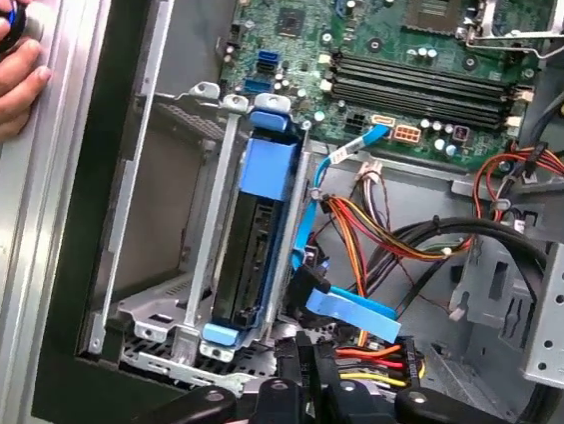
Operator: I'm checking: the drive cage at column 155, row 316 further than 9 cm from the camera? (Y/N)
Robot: Y
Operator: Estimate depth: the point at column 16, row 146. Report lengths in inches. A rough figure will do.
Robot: 15 in
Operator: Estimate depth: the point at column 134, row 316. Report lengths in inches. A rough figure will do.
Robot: 8 in
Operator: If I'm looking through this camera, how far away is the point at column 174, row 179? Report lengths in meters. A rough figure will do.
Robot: 0.30 m
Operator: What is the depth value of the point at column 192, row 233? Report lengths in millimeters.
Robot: 349 mm
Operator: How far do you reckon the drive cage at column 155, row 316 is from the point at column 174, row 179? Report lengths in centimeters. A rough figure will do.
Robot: 12 cm
